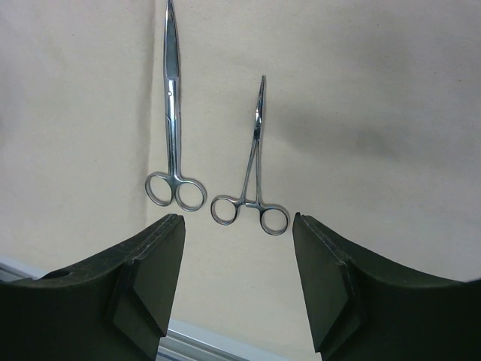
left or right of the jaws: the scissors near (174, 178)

Left

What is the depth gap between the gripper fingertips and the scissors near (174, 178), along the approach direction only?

0.075 m

